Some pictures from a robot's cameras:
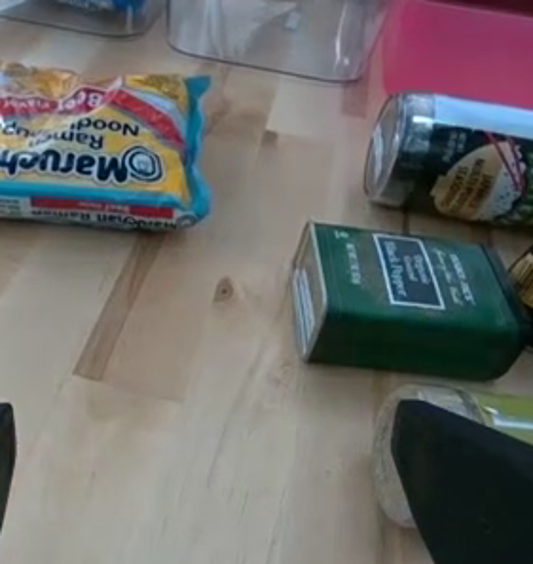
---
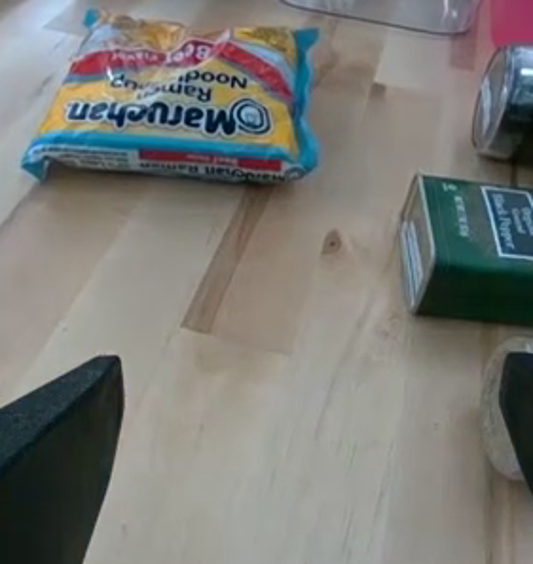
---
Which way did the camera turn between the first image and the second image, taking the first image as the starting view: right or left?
Left
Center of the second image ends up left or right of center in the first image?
Left
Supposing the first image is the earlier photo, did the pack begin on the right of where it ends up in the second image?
No
